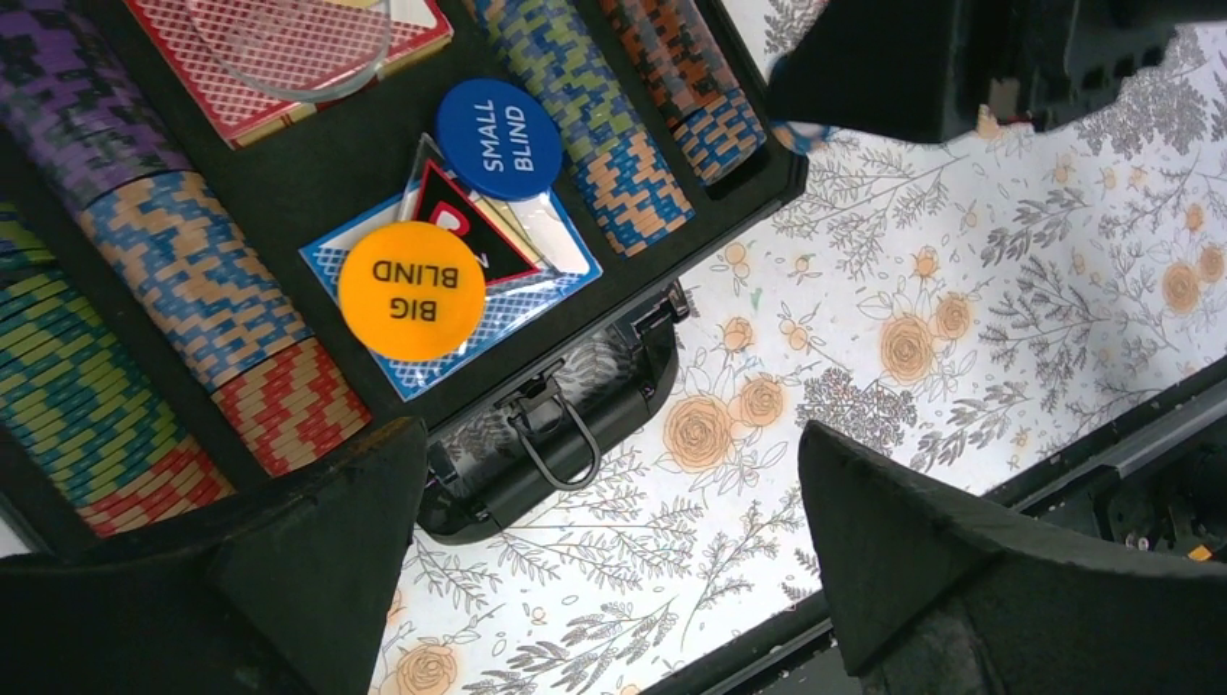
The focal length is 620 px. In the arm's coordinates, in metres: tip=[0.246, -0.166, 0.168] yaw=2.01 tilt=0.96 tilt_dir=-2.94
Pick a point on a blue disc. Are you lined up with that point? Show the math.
Blue disc: at (499, 141)
Going straight down, the gripper lands at: (519, 412)
Error right in the picture ≈ -0.014 m
Error up in the picture ≈ 0.100 m
Picture right, in the arm's axes = (cos(yaw), sin(yaw)) = (cos(2.01), sin(2.01)) = (-0.425, 0.905)
Picture up, in the arm's axes = (-sin(yaw), cos(yaw)) = (-0.905, -0.425)
Move = error right * picture right + error up * picture up = -0.014 * (-0.425, 0.905) + 0.100 * (-0.905, -0.425) = (-0.085, -0.055) m
Target = tip + move = (0.246, -0.166) + (-0.085, -0.055) = (0.161, -0.221) m
Length of the move = sqrt((-0.085)^2 + (-0.055)^2) = 0.101 m
Lined up (within 0.02 m)? 0.101 >= 0.02, so no
